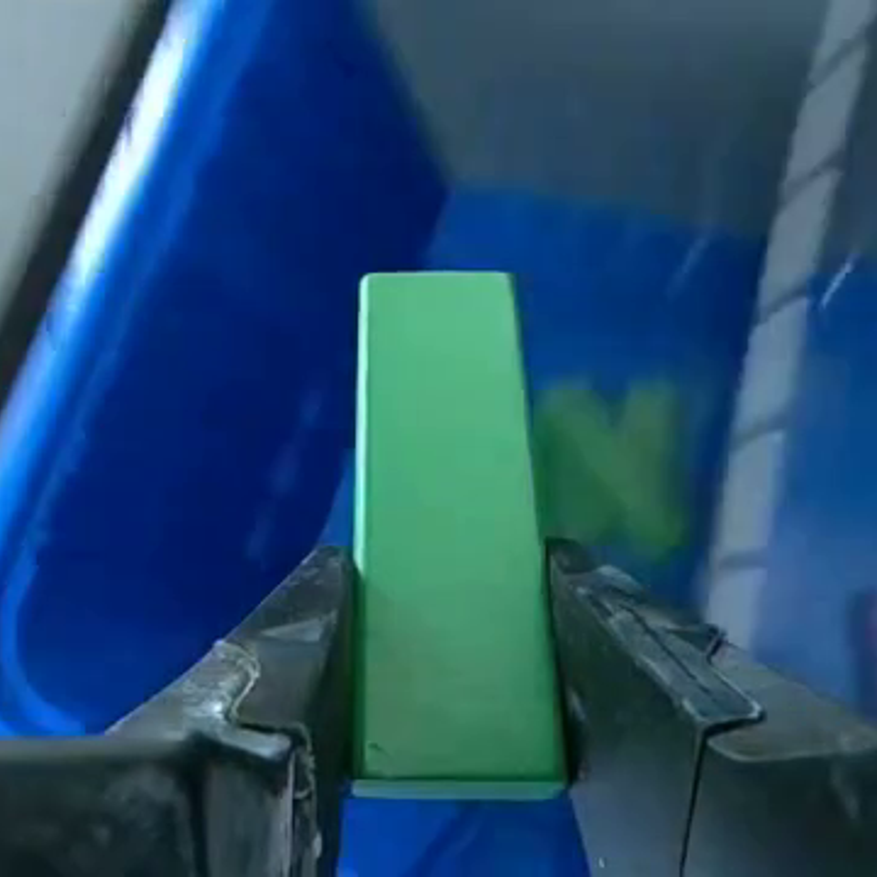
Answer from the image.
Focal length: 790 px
> Can the hand, opened 1 cm, get around the green block? Write 1 for yes and 0 for no.
0
> Work out how far the green block is from the camera's viewpoint. Give it in centimeters. Answer in a sentence.
I'd estimate 9.1 cm.
